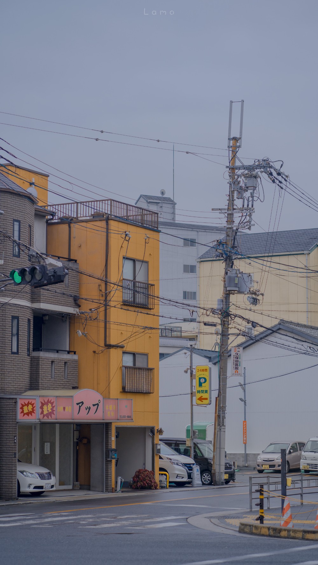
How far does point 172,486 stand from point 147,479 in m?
3.67

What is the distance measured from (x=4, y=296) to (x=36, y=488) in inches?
269

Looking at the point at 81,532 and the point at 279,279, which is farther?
the point at 279,279

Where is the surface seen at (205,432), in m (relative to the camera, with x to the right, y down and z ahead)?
(3.07, 9.83, 46.50)

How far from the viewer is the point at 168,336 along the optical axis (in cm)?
6562

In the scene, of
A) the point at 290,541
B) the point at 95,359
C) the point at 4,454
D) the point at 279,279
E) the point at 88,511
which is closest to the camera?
the point at 290,541

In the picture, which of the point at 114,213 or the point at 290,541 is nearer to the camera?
the point at 290,541

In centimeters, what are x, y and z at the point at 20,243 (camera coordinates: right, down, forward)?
(-438, -125, 2255)

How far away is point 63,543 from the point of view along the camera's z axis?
517 inches

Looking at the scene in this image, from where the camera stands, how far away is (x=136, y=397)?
98.9 ft

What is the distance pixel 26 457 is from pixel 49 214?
10.1 meters

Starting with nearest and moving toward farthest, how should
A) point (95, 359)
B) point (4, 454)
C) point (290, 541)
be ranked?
point (290, 541)
point (4, 454)
point (95, 359)

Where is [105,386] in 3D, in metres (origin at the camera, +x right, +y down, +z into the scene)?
(-2.14, 4.19, 28.61)

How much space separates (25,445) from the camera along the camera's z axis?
2689cm

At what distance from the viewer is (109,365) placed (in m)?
28.6

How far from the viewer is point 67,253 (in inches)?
1182

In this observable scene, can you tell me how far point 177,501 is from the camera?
75.5ft

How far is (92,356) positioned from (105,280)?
3.16 m

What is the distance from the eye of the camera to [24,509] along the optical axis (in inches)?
818

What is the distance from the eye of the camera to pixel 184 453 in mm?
35625

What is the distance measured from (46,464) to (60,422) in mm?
2318

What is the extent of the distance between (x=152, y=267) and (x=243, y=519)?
16.0 meters

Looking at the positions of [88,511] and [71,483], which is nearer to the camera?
[88,511]
